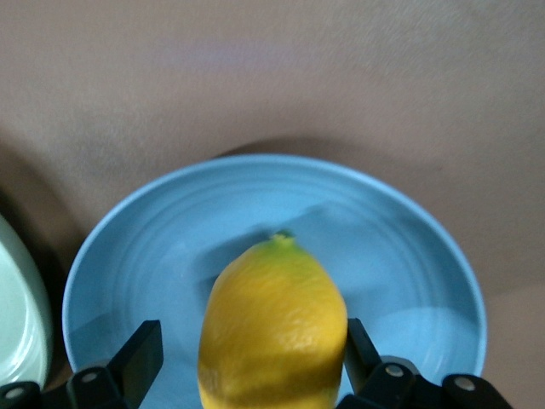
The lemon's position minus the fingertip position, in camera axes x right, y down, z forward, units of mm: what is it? 10, -10, -50
